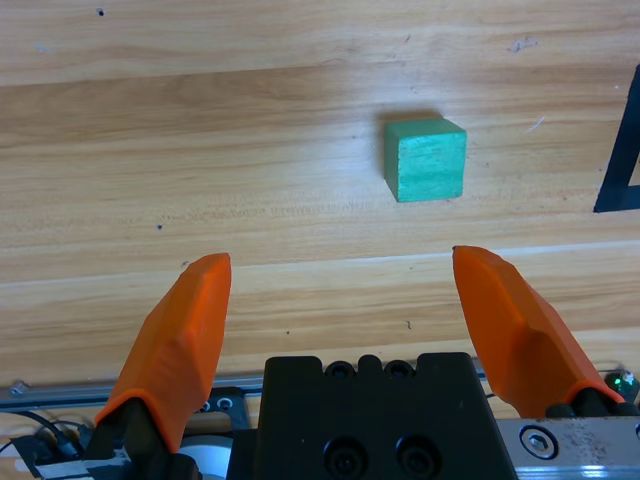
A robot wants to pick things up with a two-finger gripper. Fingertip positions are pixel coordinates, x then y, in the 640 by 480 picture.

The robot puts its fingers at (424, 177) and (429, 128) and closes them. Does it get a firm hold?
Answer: No

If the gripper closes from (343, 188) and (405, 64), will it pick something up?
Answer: No

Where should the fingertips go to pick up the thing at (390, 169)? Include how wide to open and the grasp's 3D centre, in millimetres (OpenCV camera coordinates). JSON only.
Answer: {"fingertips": [[359, 154], [474, 149]], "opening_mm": 76, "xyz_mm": [64, -60, 257]}

